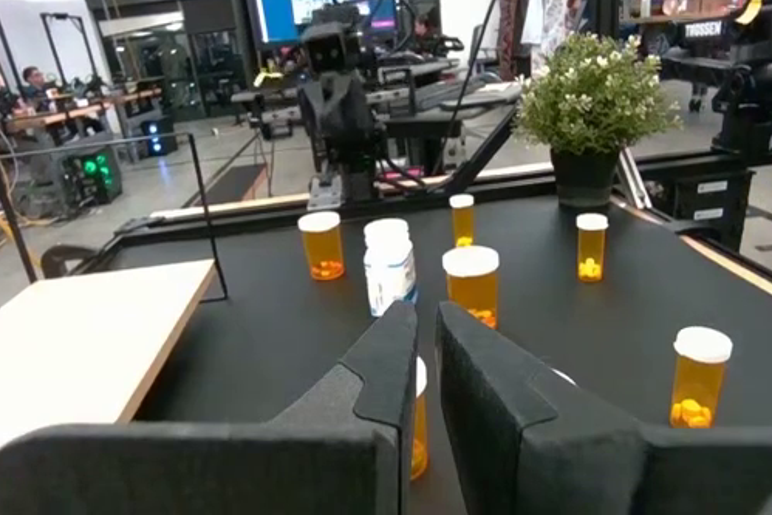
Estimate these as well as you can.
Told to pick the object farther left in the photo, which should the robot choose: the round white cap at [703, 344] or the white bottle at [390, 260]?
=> The white bottle
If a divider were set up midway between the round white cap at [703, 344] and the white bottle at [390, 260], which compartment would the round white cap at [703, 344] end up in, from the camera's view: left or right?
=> Right
